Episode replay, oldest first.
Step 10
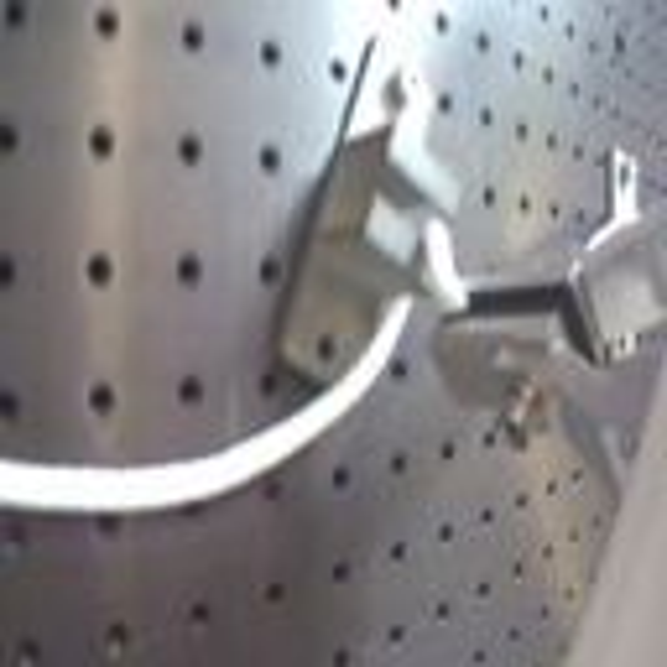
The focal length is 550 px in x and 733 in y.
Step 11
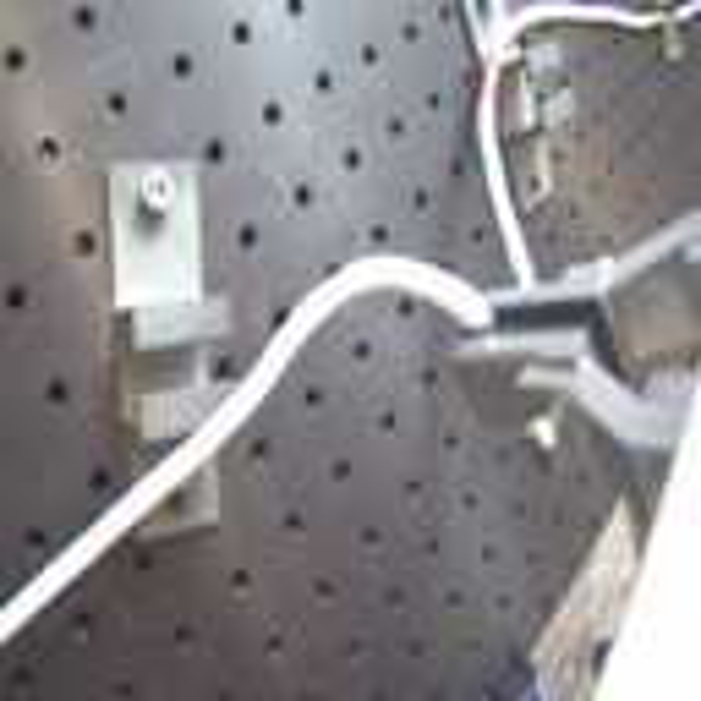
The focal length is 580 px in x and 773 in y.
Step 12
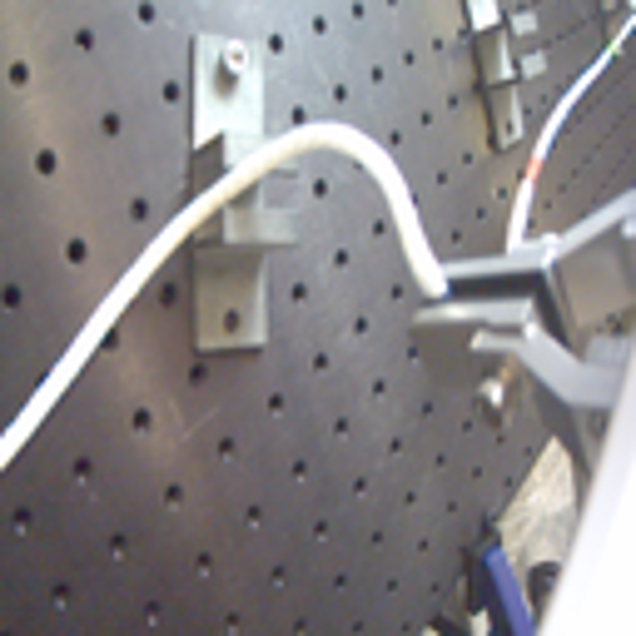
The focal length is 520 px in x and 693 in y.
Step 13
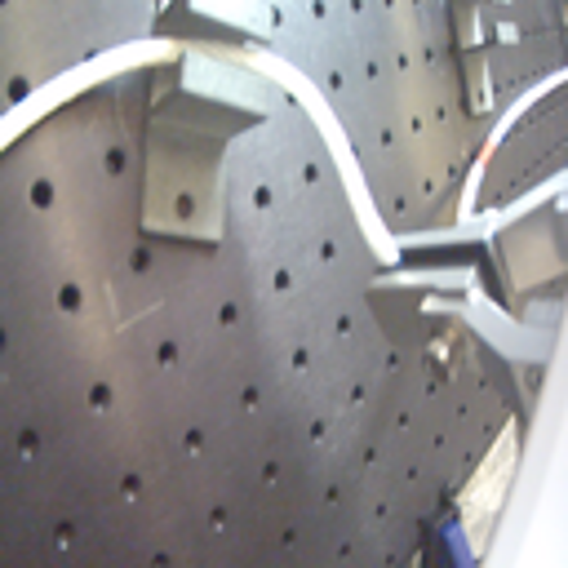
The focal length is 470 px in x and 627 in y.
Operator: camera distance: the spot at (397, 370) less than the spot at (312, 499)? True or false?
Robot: false
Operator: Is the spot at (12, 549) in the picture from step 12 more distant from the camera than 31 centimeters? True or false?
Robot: false
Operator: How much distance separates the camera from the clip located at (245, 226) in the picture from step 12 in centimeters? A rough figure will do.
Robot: As far as I can tell, the clip located at (245, 226) in the picture from step 12 is 16 centimeters from the camera.
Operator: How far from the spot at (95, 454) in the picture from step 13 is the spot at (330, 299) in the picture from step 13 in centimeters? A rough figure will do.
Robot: The distance separating the spot at (330, 299) in the picture from step 13 and the spot at (95, 454) in the picture from step 13 is roughly 10 centimeters.
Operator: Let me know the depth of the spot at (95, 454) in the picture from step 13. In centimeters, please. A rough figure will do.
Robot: Along the camera's viewing axis, the spot at (95, 454) in the picture from step 13 is 13 centimeters out.
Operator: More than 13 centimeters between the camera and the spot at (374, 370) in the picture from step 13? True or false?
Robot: true
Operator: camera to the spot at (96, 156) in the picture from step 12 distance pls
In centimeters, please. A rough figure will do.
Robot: The picture puts the spot at (96, 156) in the picture from step 12 at a depth of 16 centimeters.
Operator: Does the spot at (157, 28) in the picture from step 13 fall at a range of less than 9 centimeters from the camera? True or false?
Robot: false
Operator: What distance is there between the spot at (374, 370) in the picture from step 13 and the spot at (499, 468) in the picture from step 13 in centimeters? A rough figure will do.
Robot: Measured point to point, the spot at (374, 370) in the picture from step 13 and the spot at (499, 468) in the picture from step 13 are 43 centimeters apart.
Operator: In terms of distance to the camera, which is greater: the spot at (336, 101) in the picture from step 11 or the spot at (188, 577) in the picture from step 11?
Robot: Comparing the spot at (336, 101) in the picture from step 11 with the spot at (188, 577) in the picture from step 11, the object at greater depth is the spot at (336, 101) in the picture from step 11.
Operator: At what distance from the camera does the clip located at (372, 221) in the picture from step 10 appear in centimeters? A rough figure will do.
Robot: Measured from the camera, the clip located at (372, 221) in the picture from step 10 is 14 centimeters away.
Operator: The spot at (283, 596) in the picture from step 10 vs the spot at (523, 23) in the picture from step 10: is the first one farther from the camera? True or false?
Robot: false
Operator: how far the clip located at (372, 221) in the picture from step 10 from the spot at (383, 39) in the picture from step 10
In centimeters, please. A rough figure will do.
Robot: The Euclidean distance from the clip located at (372, 221) in the picture from step 10 to the spot at (383, 39) in the picture from step 10 measures 6 centimeters.
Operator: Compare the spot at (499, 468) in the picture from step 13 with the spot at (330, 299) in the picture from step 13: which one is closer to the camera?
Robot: Checking the spot at (499, 468) in the picture from step 13 against the spot at (330, 299) in the picture from step 13, the one with less depth is the spot at (330, 299) in the picture from step 13.
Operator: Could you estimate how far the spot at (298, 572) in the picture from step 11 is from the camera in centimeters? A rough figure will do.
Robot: The camera sees the spot at (298, 572) in the picture from step 11 at a depth of 20 centimeters.
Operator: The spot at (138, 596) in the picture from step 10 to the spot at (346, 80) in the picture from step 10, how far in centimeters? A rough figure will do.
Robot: The vector from the spot at (138, 596) in the picture from step 10 to the spot at (346, 80) in the picture from step 10 has a length of 13 centimeters.
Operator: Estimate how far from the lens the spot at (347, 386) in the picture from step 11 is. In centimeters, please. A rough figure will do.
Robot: Seen from the camera, the spot at (347, 386) in the picture from step 11 lies at a depth of 21 centimeters.
